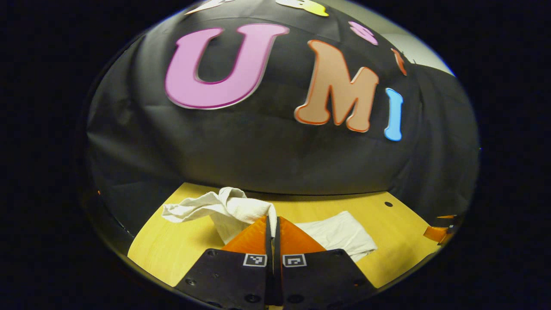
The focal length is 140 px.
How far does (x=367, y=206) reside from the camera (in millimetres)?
451

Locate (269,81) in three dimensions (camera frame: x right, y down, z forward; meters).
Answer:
(-0.013, -0.209, 0.286)

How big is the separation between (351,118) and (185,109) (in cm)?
47.3

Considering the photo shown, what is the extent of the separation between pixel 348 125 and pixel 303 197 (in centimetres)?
33.8

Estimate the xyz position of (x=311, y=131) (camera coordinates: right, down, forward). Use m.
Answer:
(0.102, -0.082, 0.367)

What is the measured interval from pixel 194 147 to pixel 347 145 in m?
0.473

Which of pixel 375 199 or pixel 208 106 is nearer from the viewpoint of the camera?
pixel 208 106

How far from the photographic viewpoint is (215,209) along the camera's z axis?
14.4 cm

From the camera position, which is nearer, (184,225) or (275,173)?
(184,225)

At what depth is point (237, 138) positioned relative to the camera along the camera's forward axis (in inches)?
14.05

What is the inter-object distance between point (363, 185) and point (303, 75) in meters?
0.546

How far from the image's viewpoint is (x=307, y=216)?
39.7 cm

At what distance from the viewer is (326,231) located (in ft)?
0.992

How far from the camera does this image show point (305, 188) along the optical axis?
0.472 m

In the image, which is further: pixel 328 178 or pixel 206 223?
pixel 328 178

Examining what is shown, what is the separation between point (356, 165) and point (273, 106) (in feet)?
1.233

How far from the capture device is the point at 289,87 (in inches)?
11.84

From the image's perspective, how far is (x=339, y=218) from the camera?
35.4 centimetres

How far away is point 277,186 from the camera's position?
1.502 feet

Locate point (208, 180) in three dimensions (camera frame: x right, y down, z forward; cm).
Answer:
(-23.1, 9.1, 43.3)

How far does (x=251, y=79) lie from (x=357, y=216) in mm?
591
